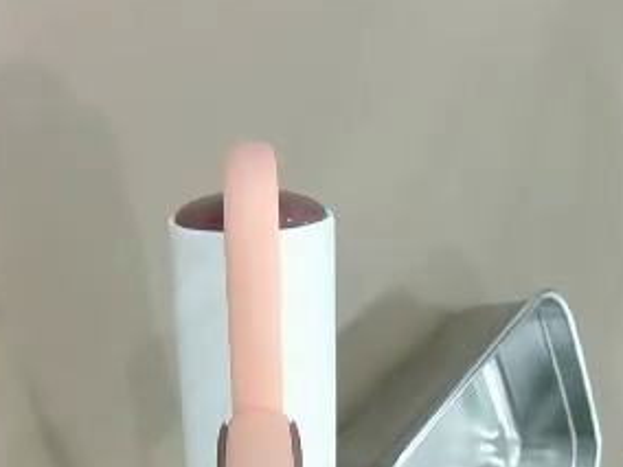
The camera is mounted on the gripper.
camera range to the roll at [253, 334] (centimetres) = 16
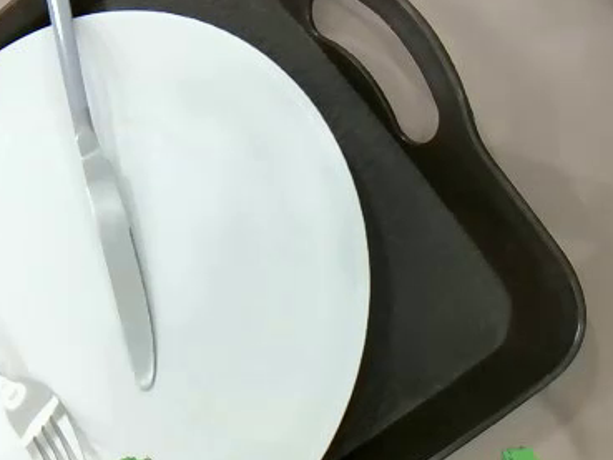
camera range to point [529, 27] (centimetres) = 26
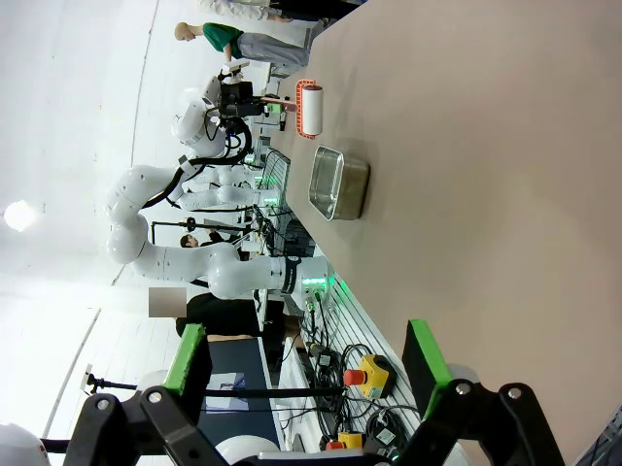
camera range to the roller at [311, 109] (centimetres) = 72
